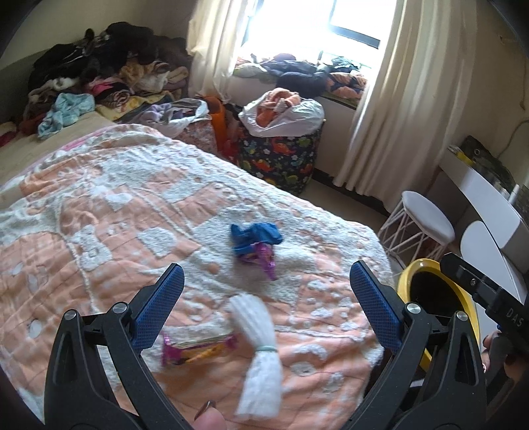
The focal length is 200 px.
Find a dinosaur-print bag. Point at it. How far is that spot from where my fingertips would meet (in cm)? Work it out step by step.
Where the fingertips would meet: at (263, 263), depth ≈ 13.1 cm
Dinosaur-print bag: at (281, 160), depth ≈ 114.3 cm
Forward = object depth - fingertip depth = 114.3 - 13.1 = 101.2 cm
Right of the fingertips ≈ 10.1 cm
Down from the fingertips ≈ -32.1 cm
Total distance = √(forward² + right² + down²) = √(101.2² + 10.1² + (-32.1)²) = 106.6 cm
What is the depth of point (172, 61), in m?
1.17
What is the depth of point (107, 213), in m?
0.26
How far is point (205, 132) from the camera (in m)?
1.27
